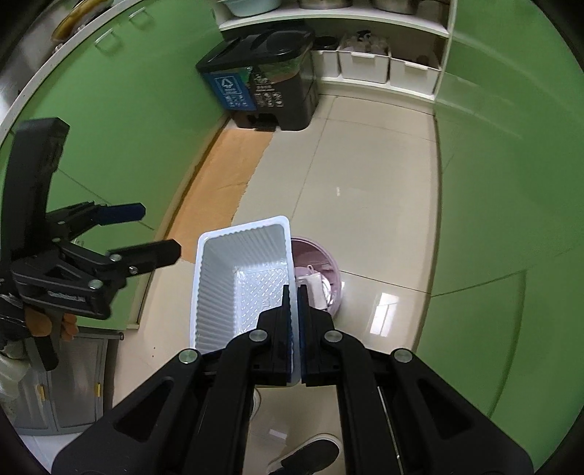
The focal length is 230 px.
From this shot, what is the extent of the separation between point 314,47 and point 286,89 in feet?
1.116

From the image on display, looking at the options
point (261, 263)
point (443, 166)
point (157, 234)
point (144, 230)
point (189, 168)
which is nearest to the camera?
point (261, 263)

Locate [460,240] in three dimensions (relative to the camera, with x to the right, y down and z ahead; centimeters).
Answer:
(37.7, 1.0, 40.0)

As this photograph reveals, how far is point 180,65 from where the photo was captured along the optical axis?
55.6 cm

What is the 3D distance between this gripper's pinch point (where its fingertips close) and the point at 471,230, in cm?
43.2

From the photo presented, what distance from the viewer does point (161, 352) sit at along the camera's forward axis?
652 mm

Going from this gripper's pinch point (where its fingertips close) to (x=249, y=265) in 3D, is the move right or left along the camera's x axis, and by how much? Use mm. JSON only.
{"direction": "left", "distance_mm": 28}

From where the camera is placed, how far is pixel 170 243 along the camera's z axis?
13.2cm

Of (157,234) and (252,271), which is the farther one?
(157,234)

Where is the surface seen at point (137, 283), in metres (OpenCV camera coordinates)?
(-0.586, 0.179, 0.687)

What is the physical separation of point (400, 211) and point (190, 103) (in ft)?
2.812

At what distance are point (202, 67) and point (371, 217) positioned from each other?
800mm

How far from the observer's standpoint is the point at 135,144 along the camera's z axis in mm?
543

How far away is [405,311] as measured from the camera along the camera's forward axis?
0.554m

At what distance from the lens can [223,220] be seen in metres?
0.775

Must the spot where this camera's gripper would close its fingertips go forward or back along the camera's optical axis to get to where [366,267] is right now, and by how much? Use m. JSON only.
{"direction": "forward", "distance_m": 0.492}

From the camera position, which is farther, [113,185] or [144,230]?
[144,230]

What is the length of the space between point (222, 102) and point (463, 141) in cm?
88.6

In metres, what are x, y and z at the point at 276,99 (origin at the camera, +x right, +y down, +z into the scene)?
(-0.058, -0.494, 0.706)

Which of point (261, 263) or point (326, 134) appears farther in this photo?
point (326, 134)

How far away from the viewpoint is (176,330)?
0.670 metres

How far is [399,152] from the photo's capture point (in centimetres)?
72.3

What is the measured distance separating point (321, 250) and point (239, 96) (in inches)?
26.68

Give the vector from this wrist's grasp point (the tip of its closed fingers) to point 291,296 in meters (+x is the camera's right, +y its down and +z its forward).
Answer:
(-0.002, -0.008, -0.025)

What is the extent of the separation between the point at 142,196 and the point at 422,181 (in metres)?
0.973

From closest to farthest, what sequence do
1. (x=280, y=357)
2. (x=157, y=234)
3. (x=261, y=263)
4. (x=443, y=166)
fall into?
(x=280, y=357) → (x=261, y=263) → (x=443, y=166) → (x=157, y=234)

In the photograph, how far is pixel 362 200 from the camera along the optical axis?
2.270 ft
